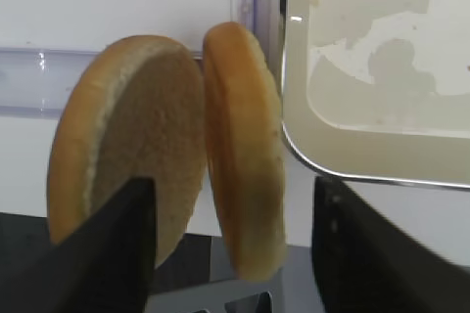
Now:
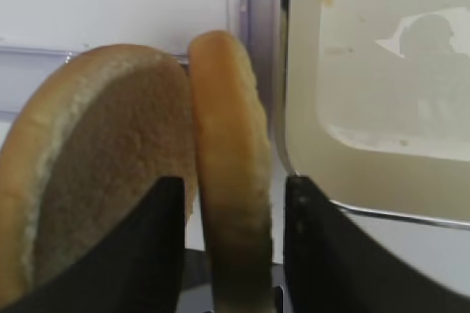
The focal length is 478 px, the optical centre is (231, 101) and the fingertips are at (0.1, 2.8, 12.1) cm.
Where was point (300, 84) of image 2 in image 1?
[293, 74]
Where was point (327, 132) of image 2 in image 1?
[317, 115]
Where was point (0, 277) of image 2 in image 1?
[65, 210]
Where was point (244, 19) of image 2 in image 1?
[246, 18]
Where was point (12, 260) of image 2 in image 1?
[75, 196]
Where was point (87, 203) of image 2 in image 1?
[126, 162]
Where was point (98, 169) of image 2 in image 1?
[134, 134]
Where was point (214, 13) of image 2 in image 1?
[219, 13]
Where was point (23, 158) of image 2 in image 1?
[86, 113]
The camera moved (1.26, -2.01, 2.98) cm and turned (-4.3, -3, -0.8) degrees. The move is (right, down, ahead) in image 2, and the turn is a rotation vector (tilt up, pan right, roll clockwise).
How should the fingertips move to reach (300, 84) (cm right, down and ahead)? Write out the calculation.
In image 1: (293, 74)
Lens distortion: small
Without the rotation = (293, 74) rotated by (4.3, 3, 0.8) degrees = (320, 38)
Parallax in y = 38 - 84 = -46 px
Pixels from centre = 38 - 101 = -63 px
Depth = (focal length * move down - pixels from centre * move ahead) / parallax = (478 * (-2.01) - (-63) * 2.98) / (-46) = (-960.78 - (-187.74)) / (-46) = -773.04 / (-46) = 16.8 cm
Right of the camera = (x - centre x) * depth / focal length = (300 - 231) * 16.8 / 478 = 2.4 cm
Down from the camera = (y - centre y) * depth / focal length = (84 - 101) * 16.8 / 478 = -0.6 cm
Offset = (right, down, depth) - fingertips = (2.4, -0.6, 16.8) - (0.1, 2.8, 12.1) = (2.3, -3.4, 4.7) cm
Between the fingers? no
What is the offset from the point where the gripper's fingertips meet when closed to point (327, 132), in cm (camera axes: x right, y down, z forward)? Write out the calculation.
In image 1: (317, 115)
Lens distortion: small
Without the rotation = (317, 115) rotated by (4.3, 3, 0.8) degrees = (343, 80)
Parallax in y = 80 - 132 = -52 px
Pixels from centre = 80 - 101 = -21 px
Depth = (focal length * move down - pixels from centre * move ahead) / parallax = (478 * (-2.01) - (-21) * 2.98) / (-52) = (-960.78 - (-62.58)) / (-52) = -898.2 / (-52) = 17.3 cm
Right of the camera = (x - centre x) * depth / focal length = (327 - 231) * 17.3 / 478 = 3.5 cm
Down from the camera = (y - centre y) * depth / focal length = (132 - 101) * 17.3 / 478 = 1.1 cm
Offset = (right, down, depth) - fingertips = (3.5, 1.1, 17.3) - (0.1, 2.8, 12.1) = (3.4, -1.7, 5.2) cm
Between the fingers? no
